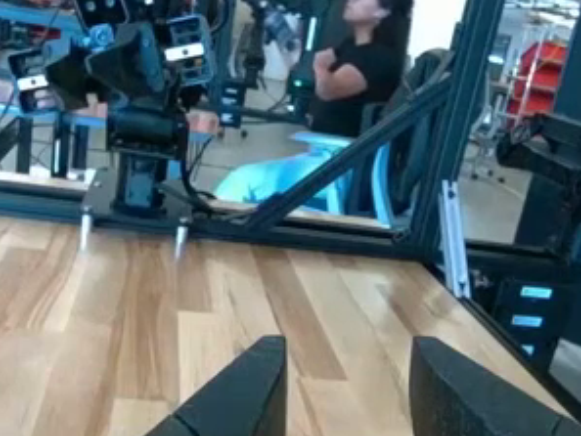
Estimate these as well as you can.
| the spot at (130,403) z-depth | 41.7 cm |
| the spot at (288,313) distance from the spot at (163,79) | 24.1 cm |
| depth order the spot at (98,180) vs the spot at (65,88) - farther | the spot at (98,180) |
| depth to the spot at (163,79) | 55.2 cm |
